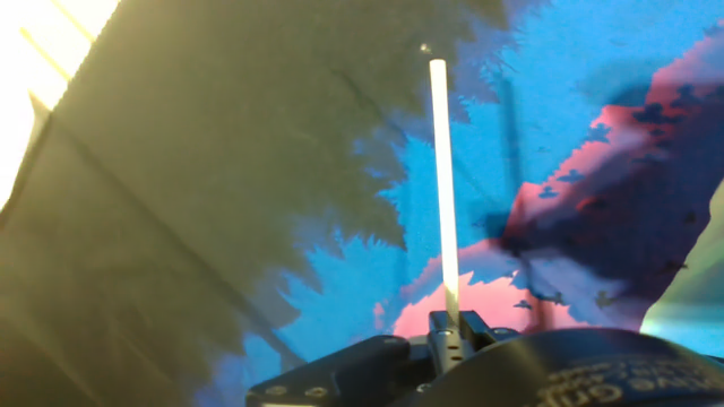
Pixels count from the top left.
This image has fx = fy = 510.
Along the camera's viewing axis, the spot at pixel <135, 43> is 0.436 m out.
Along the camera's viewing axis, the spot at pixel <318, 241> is 0.439 m out.
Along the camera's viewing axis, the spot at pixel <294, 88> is 0.411 m out.
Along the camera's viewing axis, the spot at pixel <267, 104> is 0.420 m out.
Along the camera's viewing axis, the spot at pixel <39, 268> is 0.522 m out.
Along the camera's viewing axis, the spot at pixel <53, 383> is 0.557 m out.
